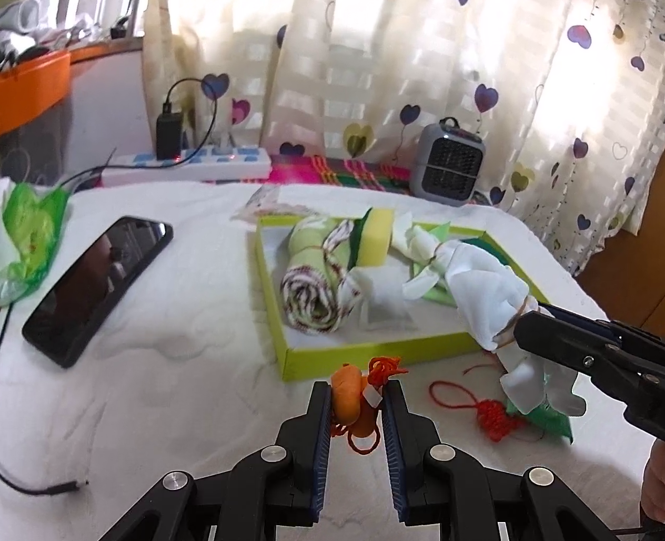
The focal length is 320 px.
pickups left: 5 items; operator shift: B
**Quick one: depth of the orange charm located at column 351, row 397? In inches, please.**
~4.1 inches

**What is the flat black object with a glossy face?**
It is a smartphone lying on the white cloth.

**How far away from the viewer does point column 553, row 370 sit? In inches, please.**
~4.9 inches

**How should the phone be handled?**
Grip it gently by its edges and avoid pressing on the screen.

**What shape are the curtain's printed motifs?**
Heart-shaped

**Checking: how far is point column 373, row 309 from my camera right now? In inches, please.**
~9.8 inches

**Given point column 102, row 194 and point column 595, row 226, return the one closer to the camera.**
Point column 102, row 194

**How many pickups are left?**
There are 5 items left to pick up.

